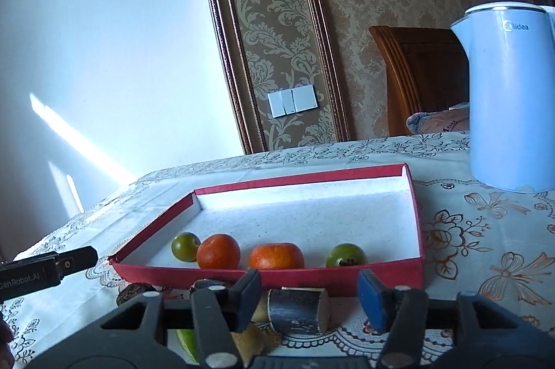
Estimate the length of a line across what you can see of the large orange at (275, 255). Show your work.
Actual span ≈ 4.5 cm
Endpoints: (249, 257), (302, 255)
Span in pixels = sqrt((302 - 249)^2 + (257 - 255)^2) = 53 px
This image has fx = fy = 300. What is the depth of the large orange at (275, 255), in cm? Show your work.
Distance from the camera = focal length * actual span / span in pixels = 300 * 4.5 / 53 = 25.5 cm
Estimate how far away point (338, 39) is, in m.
1.10
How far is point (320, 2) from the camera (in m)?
0.98
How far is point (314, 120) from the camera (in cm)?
110.0
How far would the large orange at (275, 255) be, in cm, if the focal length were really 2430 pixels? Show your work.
Distance from the camera = focal length * actual span / span in pixels = 2430 * 4.5 / 53 = 206.3 cm
